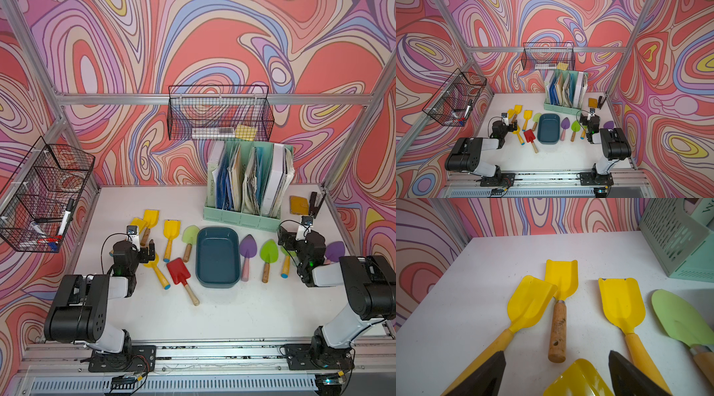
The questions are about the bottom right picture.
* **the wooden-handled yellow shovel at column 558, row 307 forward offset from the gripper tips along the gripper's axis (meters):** 0.087
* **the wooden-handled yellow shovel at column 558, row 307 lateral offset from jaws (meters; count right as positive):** 0.005
